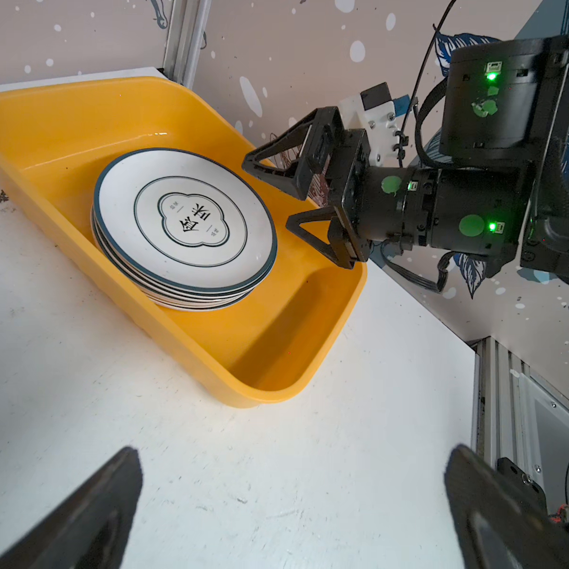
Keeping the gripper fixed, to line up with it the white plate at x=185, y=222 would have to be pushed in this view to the right.
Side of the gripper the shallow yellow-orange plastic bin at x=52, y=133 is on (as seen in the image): left
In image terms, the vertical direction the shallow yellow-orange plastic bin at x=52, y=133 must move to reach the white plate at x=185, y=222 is down.
